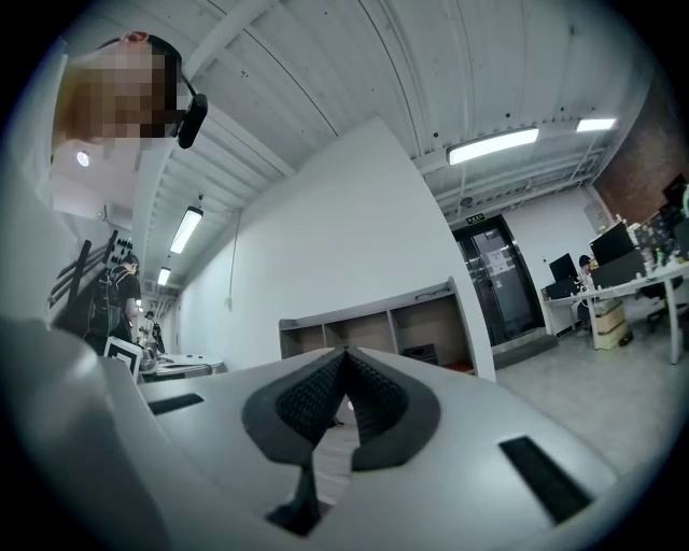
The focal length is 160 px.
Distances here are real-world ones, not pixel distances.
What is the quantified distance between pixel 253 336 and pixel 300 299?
0.660m

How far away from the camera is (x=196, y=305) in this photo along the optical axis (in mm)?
2385

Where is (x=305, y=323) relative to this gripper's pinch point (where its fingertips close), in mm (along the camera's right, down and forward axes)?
(-250, 267, 833)

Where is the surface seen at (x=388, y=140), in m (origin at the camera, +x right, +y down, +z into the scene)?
(0.309, -1.007, 1.064)

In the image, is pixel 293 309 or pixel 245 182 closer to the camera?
pixel 293 309

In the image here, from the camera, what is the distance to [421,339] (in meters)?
0.644

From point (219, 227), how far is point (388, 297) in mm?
3102

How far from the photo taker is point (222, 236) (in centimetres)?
236.9

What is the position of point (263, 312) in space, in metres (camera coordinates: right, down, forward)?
(-0.703, 0.353, 1.248)

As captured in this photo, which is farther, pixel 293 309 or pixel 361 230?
pixel 293 309

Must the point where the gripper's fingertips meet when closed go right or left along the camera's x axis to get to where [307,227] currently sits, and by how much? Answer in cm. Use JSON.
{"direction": "left", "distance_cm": 30.5}

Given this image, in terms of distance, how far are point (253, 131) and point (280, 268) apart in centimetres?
141.7

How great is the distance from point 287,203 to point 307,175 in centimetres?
33.3

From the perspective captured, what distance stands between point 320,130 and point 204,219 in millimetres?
2306

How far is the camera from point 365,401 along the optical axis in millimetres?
85

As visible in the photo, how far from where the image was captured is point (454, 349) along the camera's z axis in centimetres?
56.8

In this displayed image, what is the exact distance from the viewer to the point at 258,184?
1.905m

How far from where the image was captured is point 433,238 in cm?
73.8

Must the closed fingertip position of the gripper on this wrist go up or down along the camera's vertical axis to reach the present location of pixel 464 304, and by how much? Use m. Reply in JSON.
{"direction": "down", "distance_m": 0.091}

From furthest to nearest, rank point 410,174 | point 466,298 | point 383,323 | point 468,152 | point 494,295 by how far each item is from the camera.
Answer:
point 494,295
point 468,152
point 410,174
point 383,323
point 466,298

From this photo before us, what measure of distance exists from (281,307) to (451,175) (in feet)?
9.071

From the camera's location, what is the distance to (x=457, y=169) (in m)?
1.887

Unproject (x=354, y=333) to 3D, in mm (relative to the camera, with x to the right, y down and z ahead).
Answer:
(33, 320, 801)

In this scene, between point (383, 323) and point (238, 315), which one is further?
point (238, 315)

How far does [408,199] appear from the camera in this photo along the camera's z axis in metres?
0.852

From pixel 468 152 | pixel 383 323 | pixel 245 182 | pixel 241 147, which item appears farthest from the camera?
pixel 245 182

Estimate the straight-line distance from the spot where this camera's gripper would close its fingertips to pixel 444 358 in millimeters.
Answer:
697
